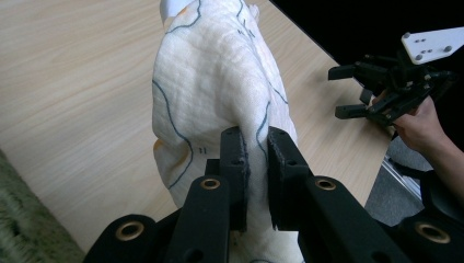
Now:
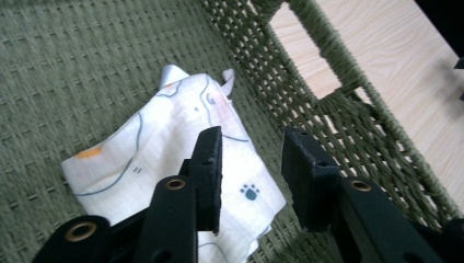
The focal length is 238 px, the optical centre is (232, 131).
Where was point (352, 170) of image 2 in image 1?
out of view
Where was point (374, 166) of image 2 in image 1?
out of view
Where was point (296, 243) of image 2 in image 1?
out of view
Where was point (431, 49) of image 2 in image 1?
[303, 63]
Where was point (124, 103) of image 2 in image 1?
out of view
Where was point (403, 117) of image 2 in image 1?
hidden
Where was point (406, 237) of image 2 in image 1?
on the gripper
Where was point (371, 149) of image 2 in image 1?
out of view
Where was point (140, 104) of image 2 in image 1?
out of view
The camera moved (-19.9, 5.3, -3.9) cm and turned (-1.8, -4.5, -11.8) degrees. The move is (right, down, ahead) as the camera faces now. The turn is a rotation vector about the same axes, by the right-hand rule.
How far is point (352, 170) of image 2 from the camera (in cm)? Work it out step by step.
Match in image 1: out of view, so can't triangulate
Depth by eye: about 20.3 cm
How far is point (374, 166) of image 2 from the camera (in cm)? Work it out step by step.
Match in image 1: out of view, so can't triangulate
Depth by eye: about 18.2 cm
